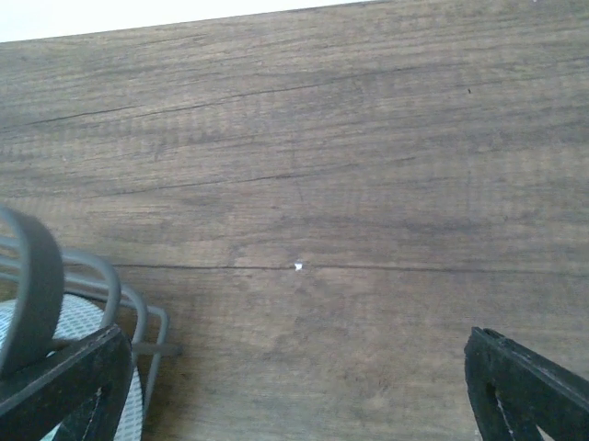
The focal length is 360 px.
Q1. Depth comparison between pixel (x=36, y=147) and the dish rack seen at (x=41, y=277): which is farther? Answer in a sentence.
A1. Between pixel (x=36, y=147) and the dish rack seen at (x=41, y=277), the greater distance from the camera belongs to pixel (x=36, y=147).

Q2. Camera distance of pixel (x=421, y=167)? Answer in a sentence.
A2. In camera coordinates, pixel (x=421, y=167) has a depth of 18.1 cm.

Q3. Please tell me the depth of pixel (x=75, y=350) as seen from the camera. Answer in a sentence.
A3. Pixel (x=75, y=350) sits 7.7 cm from the camera.

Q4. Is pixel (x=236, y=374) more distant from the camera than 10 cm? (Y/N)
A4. Y

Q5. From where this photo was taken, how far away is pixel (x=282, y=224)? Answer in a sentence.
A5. The z-distance from the camera to pixel (x=282, y=224) is 18.7 cm.

